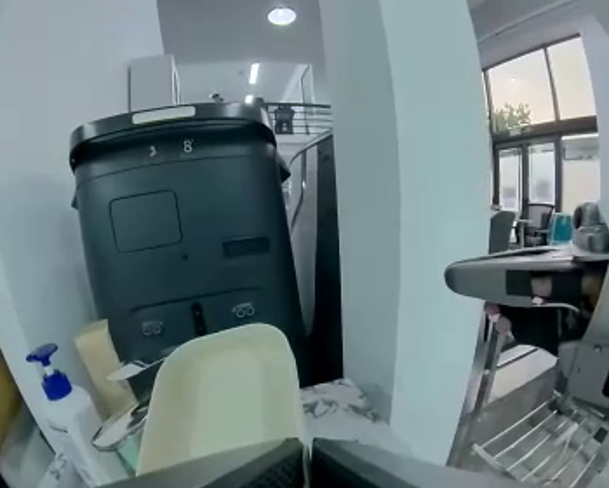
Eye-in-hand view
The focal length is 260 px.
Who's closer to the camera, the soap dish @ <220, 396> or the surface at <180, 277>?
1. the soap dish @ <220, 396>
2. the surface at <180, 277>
1
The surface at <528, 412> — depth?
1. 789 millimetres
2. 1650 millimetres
1
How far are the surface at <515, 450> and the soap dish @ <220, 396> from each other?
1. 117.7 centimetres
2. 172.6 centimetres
1
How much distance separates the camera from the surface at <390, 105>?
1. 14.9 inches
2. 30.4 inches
1
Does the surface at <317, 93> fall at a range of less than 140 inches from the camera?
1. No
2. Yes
1
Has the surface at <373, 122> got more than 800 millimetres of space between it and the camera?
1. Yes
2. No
2
